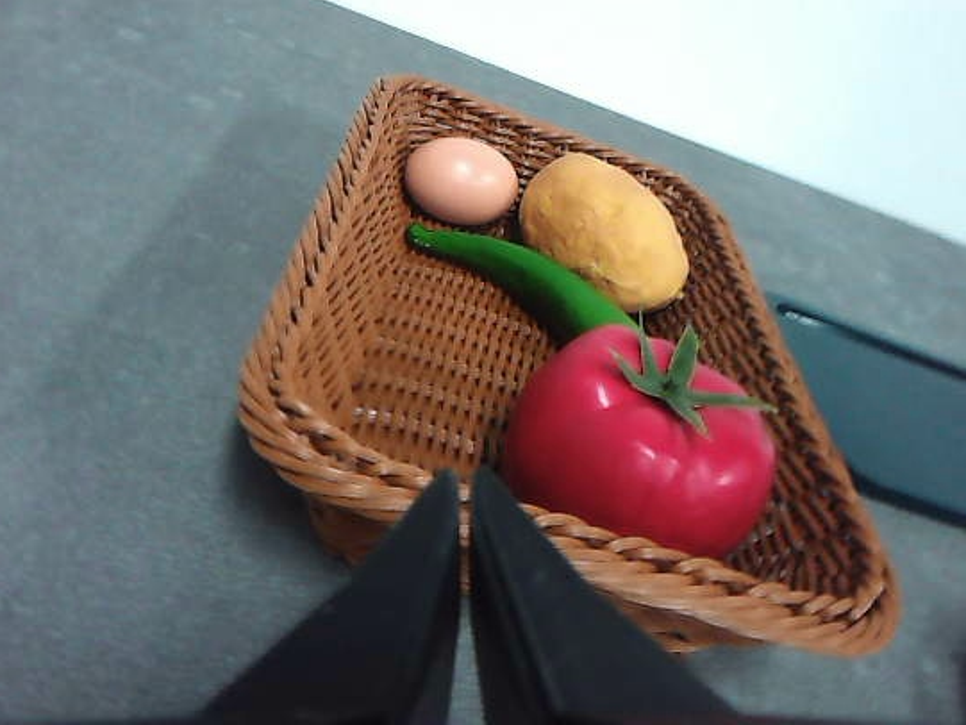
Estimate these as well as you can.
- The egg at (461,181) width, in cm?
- 5.8 cm, roughly.
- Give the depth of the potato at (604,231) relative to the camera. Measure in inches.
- Somewhere near 14.6 in.
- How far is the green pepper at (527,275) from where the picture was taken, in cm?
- About 36.5 cm from the camera.
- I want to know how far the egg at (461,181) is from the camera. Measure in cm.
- Maybe 39.4 cm.
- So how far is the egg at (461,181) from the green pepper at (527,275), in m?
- 0.063 m or so.
